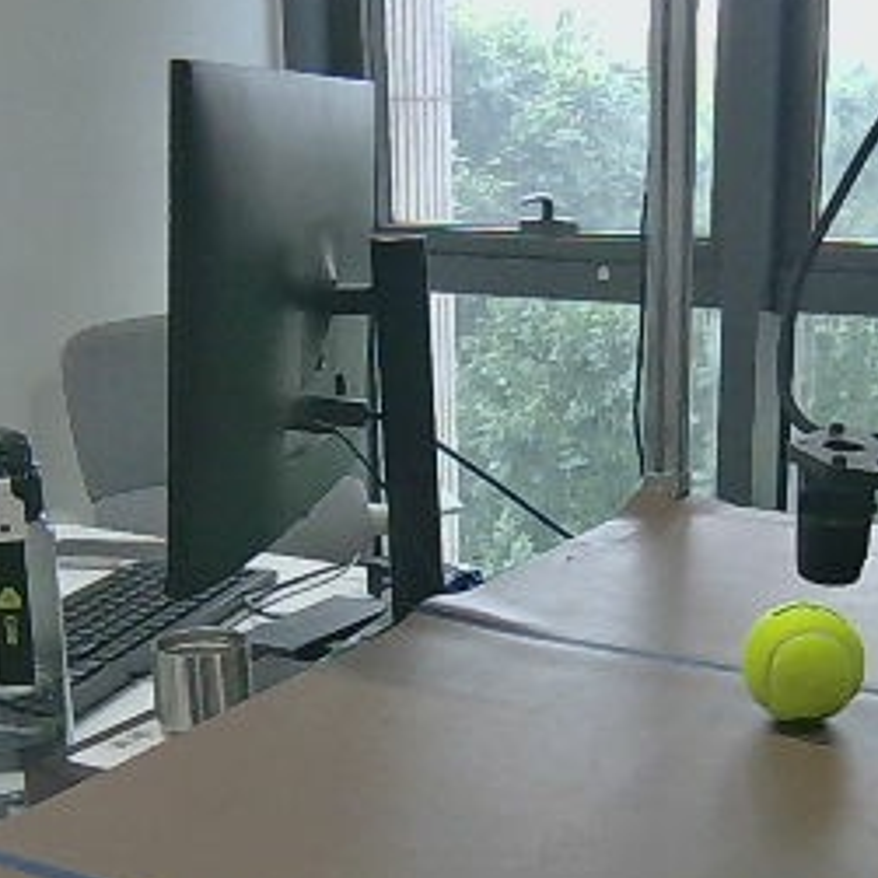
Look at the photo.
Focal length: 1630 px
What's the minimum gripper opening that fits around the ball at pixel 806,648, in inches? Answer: 2.5 inches
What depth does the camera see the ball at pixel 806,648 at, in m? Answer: 0.870 meters
